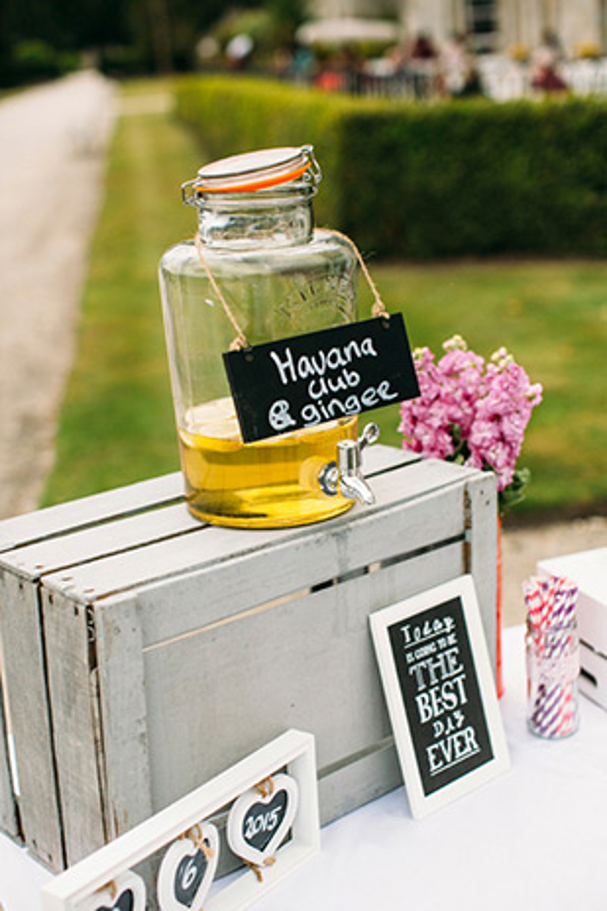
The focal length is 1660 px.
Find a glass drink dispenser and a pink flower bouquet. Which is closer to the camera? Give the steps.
Glass drink dispenser: at (250, 309), depth ≈ 155.5 cm
Pink flower bouquet: at (472, 413), depth ≈ 172.0 cm
Comparison: 155.5 < 172.0
Closer to the camera: glass drink dispenser
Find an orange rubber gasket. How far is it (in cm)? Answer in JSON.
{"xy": [256, 183], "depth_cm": 146.7}
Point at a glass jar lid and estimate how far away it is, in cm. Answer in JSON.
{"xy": [254, 171], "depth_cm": 146.8}
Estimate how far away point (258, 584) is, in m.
1.499
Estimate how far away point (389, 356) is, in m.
1.584
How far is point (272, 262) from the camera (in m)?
1.518
